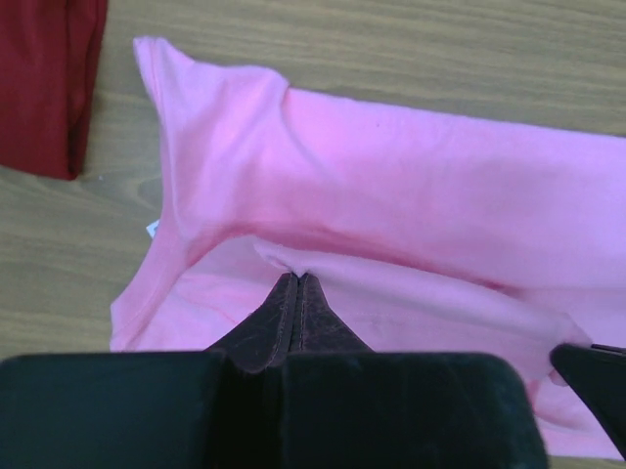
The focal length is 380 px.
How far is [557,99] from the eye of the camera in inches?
9.68

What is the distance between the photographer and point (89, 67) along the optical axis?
22.6cm

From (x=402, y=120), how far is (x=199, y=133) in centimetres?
12.3

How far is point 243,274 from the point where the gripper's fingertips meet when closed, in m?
0.09

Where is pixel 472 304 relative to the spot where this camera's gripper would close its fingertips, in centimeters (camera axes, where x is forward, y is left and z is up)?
(4.8, -8.7, -1.7)

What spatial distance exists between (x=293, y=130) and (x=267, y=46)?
5.6 centimetres

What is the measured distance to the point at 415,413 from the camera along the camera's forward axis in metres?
0.03

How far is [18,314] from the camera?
0.25 m

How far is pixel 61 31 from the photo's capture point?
208 mm

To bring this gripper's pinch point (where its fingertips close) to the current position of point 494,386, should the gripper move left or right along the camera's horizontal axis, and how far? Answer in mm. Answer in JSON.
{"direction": "right", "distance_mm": 21}

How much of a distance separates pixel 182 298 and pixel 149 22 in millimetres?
169

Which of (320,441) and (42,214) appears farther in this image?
(42,214)

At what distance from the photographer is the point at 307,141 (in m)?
0.23

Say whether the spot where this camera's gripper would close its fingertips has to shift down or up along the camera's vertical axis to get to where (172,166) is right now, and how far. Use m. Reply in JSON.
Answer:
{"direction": "up", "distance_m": 0.057}

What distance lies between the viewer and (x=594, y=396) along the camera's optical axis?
173 millimetres

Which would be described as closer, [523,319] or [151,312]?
[523,319]

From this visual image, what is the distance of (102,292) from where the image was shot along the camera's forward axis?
25.1cm

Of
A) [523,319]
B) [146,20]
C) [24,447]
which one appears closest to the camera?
[24,447]

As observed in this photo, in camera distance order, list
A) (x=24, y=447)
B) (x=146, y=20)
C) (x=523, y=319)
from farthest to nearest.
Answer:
(x=146, y=20) → (x=523, y=319) → (x=24, y=447)

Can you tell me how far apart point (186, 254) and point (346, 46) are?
0.16 m

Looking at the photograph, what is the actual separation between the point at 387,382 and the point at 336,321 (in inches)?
2.50

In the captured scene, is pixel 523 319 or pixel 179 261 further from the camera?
pixel 179 261

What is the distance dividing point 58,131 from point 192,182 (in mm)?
79

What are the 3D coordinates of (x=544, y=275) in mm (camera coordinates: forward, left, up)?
(253, -152, -23)

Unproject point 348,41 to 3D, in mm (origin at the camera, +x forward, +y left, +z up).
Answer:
(235, -20, 123)

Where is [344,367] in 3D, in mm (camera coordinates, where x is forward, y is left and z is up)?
(33, -2, -11)

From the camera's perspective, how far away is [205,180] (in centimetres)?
22.1
